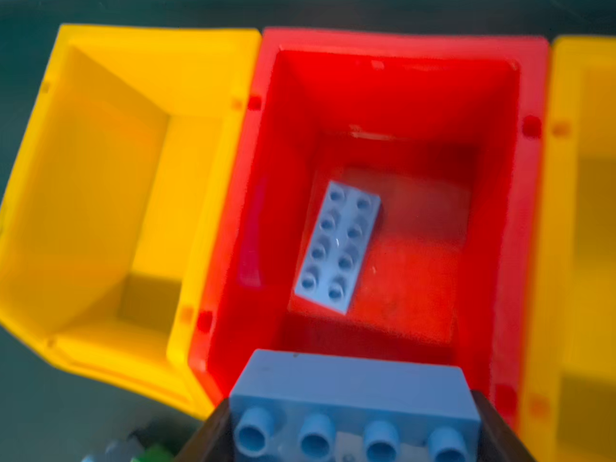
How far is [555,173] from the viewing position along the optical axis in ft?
0.347

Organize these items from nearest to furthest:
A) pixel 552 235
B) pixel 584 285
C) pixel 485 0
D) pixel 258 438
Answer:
pixel 258 438
pixel 552 235
pixel 584 285
pixel 485 0

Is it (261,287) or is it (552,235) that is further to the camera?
(261,287)

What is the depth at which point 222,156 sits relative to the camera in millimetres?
143

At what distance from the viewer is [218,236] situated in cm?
13.6

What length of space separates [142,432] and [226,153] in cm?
18.8

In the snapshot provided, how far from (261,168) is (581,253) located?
173mm

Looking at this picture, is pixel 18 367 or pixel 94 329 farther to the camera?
pixel 18 367

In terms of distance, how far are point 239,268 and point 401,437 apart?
90 mm

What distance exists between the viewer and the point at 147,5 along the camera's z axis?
281 millimetres

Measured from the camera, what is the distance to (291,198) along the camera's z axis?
18.1 centimetres

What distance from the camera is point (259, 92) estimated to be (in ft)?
0.470

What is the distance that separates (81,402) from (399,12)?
334mm

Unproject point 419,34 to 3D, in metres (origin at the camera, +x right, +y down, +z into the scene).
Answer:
(0.075, -0.123, 0.211)

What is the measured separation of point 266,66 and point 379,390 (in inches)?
5.07

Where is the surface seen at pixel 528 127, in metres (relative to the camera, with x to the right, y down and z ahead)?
(0.083, -0.037, 0.115)

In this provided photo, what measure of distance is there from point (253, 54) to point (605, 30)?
20.9 cm

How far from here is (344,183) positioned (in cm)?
20.3

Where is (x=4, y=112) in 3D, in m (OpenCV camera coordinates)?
(-0.262, -0.096, 0.305)

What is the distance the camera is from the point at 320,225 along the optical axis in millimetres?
176

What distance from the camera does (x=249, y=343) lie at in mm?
159

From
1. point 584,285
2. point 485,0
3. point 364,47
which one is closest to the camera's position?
point 364,47

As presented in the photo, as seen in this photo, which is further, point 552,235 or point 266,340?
point 266,340
